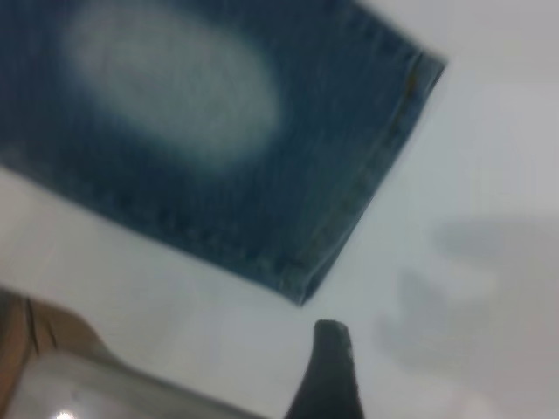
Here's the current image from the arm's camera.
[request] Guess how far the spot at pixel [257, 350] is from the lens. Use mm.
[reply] 365mm
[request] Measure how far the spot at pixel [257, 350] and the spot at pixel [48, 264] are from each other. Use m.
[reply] 0.174m
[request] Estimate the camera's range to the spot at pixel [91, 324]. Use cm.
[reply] 39.5cm
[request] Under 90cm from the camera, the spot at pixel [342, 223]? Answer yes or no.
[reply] yes
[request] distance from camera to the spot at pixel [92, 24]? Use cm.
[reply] 40.6cm
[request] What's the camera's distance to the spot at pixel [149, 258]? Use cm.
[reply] 38.8cm
